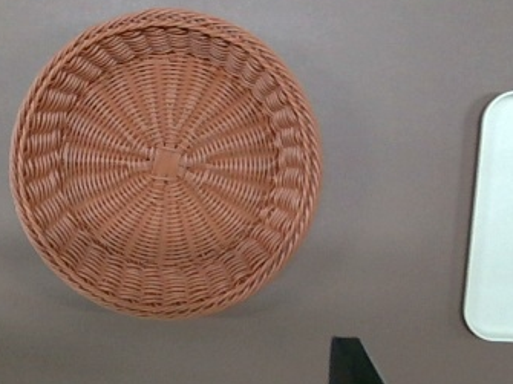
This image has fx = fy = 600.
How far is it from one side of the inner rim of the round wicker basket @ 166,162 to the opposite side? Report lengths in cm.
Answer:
27.5
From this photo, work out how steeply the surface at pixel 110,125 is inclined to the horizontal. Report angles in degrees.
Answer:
3
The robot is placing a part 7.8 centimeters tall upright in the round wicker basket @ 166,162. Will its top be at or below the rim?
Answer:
No.
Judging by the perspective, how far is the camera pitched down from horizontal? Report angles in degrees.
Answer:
80
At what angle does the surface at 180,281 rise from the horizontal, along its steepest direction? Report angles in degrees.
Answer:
45
